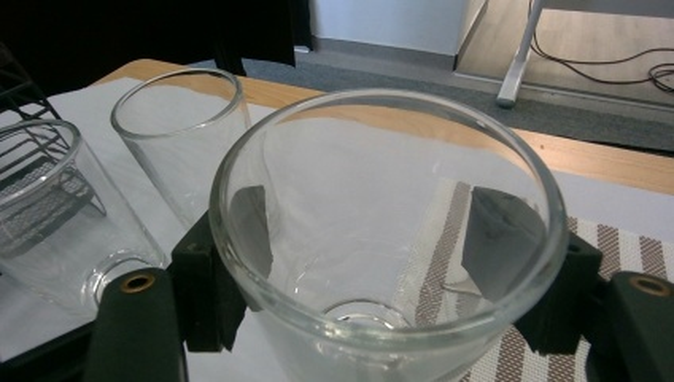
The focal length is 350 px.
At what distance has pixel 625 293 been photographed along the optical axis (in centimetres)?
6.2

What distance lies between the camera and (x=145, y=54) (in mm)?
1213

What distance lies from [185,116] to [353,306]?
14.1 cm

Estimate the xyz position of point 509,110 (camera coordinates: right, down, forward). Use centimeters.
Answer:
(69.7, -32.0, 137.3)

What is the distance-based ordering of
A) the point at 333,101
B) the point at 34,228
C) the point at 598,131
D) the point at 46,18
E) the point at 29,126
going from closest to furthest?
the point at 333,101 < the point at 34,228 < the point at 29,126 < the point at 46,18 < the point at 598,131

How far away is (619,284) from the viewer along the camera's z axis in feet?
0.211

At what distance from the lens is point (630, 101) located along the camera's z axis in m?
1.348

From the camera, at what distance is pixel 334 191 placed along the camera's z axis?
132mm

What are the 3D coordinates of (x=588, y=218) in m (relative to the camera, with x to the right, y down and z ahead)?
(0.169, 0.019, 0.228)

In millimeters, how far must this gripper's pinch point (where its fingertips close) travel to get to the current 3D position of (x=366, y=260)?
51

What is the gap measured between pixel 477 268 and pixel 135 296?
0.085 meters

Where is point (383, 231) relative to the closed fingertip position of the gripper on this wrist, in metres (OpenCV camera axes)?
(0.012, 0.009, 0.035)

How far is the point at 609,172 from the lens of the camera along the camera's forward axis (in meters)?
0.282

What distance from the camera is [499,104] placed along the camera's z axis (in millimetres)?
1388

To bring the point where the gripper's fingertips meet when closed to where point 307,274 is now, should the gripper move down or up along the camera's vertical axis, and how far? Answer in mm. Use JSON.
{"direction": "down", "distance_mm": 28}

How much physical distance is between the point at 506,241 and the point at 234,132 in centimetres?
12.8

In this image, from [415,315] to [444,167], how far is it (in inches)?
2.90

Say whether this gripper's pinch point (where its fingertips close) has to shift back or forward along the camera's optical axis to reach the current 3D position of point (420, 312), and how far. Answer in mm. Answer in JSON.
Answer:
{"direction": "forward", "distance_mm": 36}

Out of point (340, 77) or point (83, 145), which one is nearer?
point (83, 145)

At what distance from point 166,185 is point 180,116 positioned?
1.86 inches

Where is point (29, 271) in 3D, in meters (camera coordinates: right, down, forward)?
(-0.135, 0.036, 0.151)

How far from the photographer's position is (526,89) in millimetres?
1461

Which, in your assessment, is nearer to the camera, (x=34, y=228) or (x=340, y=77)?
(x=34, y=228)

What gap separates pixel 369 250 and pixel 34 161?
0.571ft

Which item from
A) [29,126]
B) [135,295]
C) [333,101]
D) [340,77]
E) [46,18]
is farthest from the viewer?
[340,77]

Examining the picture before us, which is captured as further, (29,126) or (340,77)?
(340,77)

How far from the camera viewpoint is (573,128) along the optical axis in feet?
4.171
